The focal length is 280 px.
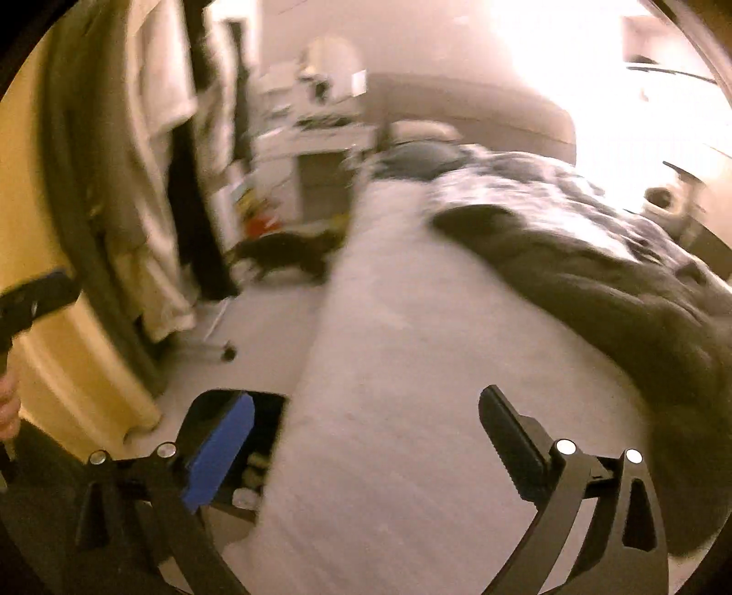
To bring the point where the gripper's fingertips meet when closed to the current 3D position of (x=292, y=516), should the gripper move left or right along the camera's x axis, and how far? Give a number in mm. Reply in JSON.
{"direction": "left", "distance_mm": 62}

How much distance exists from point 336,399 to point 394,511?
13.0 cm

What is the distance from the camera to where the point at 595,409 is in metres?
0.226

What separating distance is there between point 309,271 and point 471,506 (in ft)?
3.842

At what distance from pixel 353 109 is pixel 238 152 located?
99.9cm

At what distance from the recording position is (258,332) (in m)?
1.003

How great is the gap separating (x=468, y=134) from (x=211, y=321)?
1.740 metres

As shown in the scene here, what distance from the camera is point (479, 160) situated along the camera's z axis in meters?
1.193

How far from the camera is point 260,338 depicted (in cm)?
97.3

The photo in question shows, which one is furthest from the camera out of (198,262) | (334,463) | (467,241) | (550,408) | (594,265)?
(198,262)

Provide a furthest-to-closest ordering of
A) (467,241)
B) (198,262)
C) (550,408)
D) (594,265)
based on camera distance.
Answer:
(198,262)
(467,241)
(594,265)
(550,408)

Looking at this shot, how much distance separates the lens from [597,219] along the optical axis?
80.8cm

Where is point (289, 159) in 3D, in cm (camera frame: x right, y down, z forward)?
(-46.1, -89.4, 148.0)

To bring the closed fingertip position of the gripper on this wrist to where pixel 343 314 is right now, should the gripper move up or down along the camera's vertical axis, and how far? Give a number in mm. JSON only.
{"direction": "up", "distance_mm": 29}

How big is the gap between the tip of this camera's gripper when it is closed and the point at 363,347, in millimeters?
209

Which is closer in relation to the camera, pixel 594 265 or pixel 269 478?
pixel 269 478

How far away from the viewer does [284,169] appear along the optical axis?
1512mm

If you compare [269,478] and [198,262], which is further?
[198,262]

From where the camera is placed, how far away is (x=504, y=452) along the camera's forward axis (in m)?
0.083

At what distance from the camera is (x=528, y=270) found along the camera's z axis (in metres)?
0.396

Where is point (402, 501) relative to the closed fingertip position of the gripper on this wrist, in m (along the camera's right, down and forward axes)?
(0.028, 0.118, 0.057)

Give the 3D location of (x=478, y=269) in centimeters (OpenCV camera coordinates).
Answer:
(20.4, -7.0, 47.8)

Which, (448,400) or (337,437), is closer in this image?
(337,437)

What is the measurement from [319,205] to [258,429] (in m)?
1.582

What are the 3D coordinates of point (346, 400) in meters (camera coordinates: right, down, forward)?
(-0.020, 0.093, 0.275)

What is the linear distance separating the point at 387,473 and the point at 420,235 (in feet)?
1.672

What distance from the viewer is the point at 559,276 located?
1.171 ft
